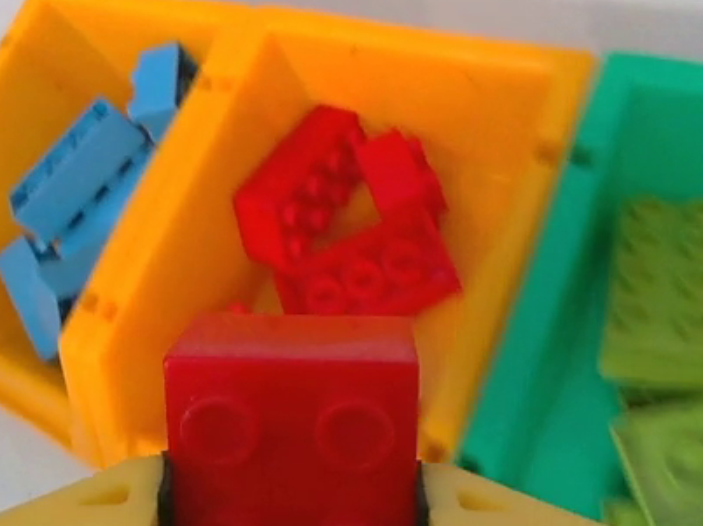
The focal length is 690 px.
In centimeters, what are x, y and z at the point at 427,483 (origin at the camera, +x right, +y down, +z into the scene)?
(0.9, 2.7, 8.5)

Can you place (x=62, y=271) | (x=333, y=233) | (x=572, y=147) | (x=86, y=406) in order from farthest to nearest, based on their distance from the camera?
(x=333, y=233), (x=62, y=271), (x=86, y=406), (x=572, y=147)

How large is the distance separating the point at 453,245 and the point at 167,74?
0.430ft

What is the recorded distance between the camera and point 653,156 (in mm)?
216

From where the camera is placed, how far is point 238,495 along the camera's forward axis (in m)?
0.082

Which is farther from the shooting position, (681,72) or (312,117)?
(312,117)

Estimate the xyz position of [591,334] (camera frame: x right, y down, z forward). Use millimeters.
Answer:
(83, 25, 247)

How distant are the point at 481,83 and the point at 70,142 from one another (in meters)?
0.177

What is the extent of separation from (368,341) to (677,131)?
0.507ft

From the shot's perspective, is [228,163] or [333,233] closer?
[228,163]

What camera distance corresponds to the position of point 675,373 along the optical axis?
0.203 metres

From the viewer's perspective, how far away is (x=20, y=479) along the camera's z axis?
295 millimetres

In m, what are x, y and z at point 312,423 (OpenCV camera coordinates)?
(-0.005, 0.019, 0.081)

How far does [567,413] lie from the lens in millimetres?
241

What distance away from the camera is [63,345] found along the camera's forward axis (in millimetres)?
218

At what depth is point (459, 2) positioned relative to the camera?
12.56 inches

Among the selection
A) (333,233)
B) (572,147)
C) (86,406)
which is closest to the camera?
(572,147)

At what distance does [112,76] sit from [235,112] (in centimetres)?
12.6

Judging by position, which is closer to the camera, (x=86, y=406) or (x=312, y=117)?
(x=86, y=406)

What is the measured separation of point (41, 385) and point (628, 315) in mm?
209

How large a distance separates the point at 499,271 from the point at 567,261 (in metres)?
0.017

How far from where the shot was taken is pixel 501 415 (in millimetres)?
174

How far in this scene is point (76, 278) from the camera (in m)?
0.250
